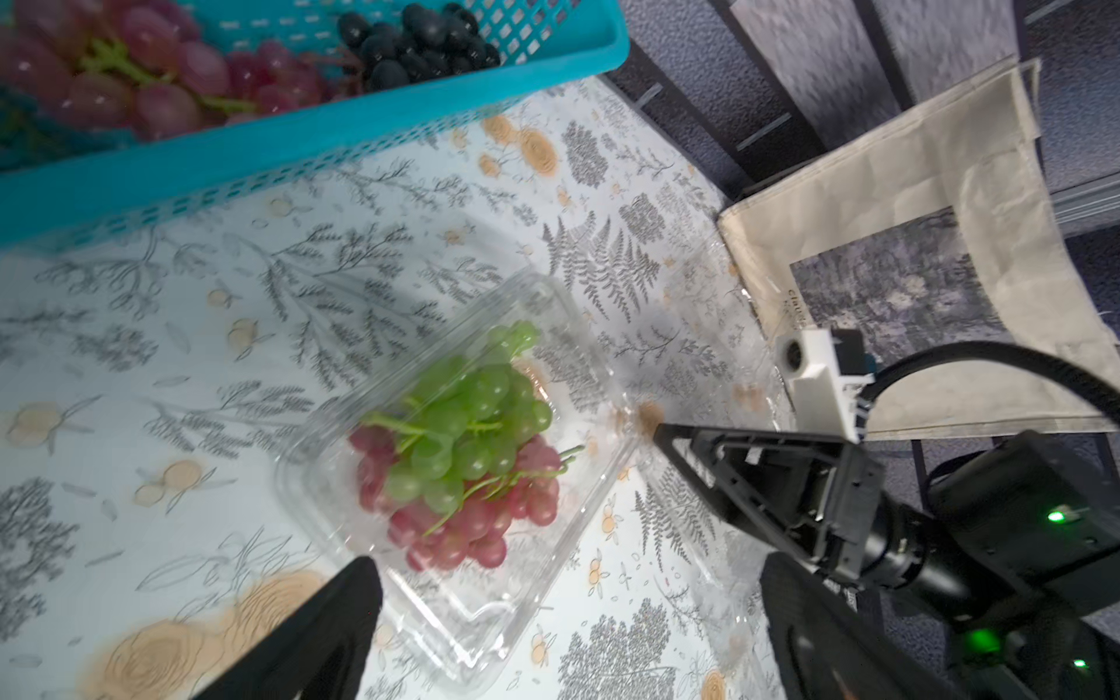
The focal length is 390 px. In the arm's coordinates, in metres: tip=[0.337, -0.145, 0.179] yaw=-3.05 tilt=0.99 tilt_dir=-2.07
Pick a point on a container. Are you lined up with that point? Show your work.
Container: at (461, 616)
Spot straight below the gripper: (385, 521)
Offset right in the picture: about 0.056 m
Offset up in the picture: about -0.053 m
Picture right, in the arm's axes = (cos(yaw), sin(yaw)) = (cos(-3.05), sin(-3.05)) = (-0.996, -0.091)
Picture up, in the arm's axes = (-sin(yaw), cos(yaw)) = (0.091, -0.996)
Move = offset right * picture right + offset up * picture up = 0.056 * (-0.996, -0.091) + (-0.053) * (0.091, -0.996) = (-0.061, 0.048) m
New position = tip + move = (0.337, -0.145) + (-0.061, 0.048) = (0.276, -0.097) m
Length of the move = sqrt((-0.061)^2 + 0.048^2) = 0.078 m
Lined up (within 0.02 m)? 0.078 >= 0.02, so no
